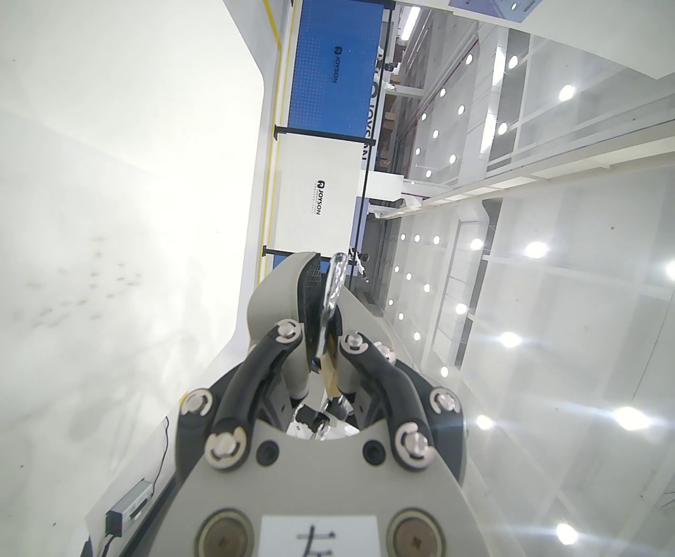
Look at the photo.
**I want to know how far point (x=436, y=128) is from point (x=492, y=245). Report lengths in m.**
5.954 m.

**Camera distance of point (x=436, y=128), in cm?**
1085.8 cm.

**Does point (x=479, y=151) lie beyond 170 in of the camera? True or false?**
True.

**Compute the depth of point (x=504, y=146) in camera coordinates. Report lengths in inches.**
316.7 in.

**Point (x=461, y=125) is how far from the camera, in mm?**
9588 mm.

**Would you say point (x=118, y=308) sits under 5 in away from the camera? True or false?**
False.

